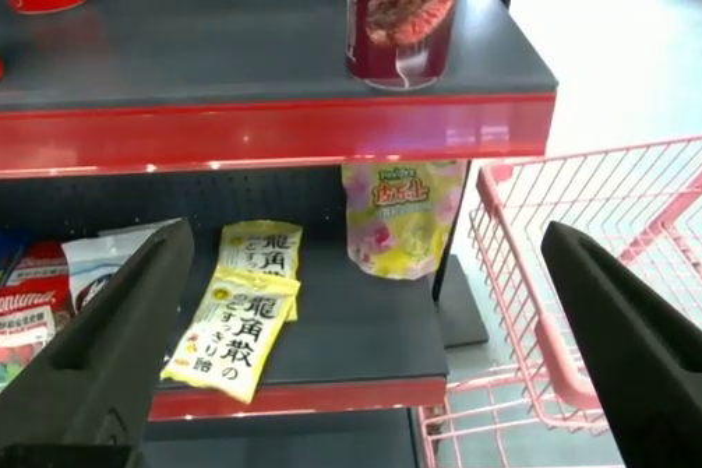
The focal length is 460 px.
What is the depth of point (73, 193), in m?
0.728
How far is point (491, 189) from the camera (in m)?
0.530
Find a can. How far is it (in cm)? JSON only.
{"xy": [398, 28], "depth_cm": 25.4}
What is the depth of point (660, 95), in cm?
220.6
